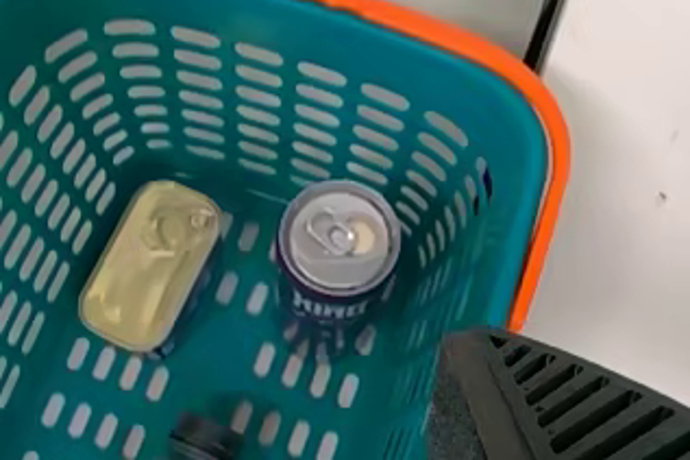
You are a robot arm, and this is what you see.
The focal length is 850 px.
Question: Which image direction, right or left, takes a centred tool toward the basket at (96, 66)?
A: left
B: right
Answer: A

Question: Using clock directions with 12 straight ahead, is the black cap at (196, 432) nearer 9 o'clock or 3 o'clock for someone behind the camera facing the same way?
A: 3 o'clock
B: 9 o'clock
Answer: B

Question: If someone looks at this photo as it is, which side, left or right, should they search for the gold tin at (136, 297)?
A: right
B: left
Answer: B

Question: If the image were rotated by four quarter turns, would the black cap at (196, 432) sit on the left or right?
A: left
B: right
Answer: A

Question: If the robot turns its camera a little to the right, does the basket at (96, 66) move toward the middle of the view?
A: no
B: yes
Answer: A

Question: With pixel columns counted from the left edge, is the gold tin at (136, 297)'s column minus the centre column negative or positive?
A: positive
B: negative
Answer: B

